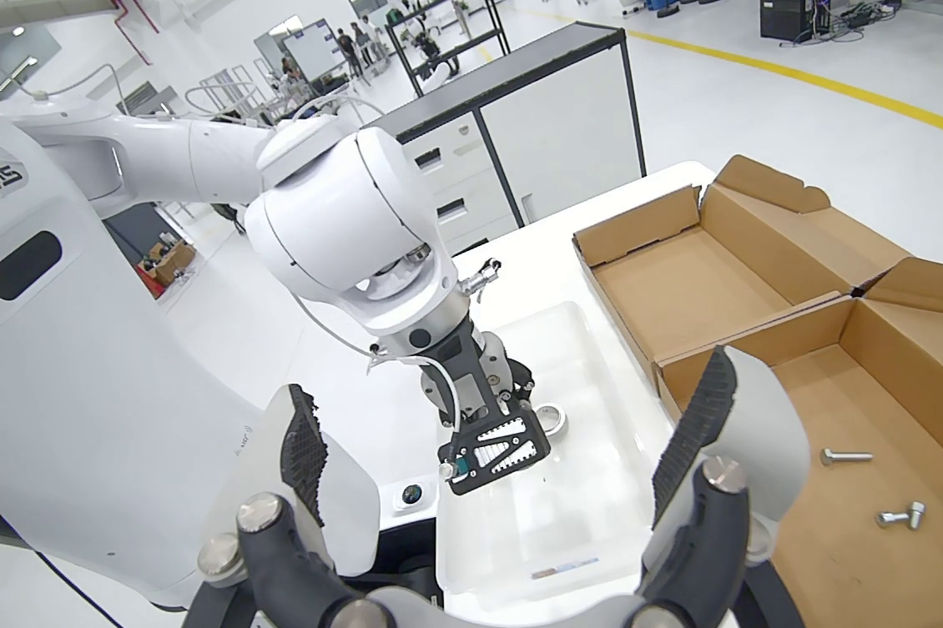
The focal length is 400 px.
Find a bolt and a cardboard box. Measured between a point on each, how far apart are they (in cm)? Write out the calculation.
Bolt: pixel (829, 454), depth ≈ 35.6 cm
Cardboard box: pixel (940, 372), depth ≈ 31.6 cm
Difference across the image ≈ 10.8 cm
Depth difference = 35.6 − 31.6 = 4.0 cm
Total distance = √(difference across the image² + depth difference²) = √(10.8² + 4.0²) = 11.5 cm
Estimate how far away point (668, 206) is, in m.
0.641
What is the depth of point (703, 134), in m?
2.347
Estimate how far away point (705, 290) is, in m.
0.558
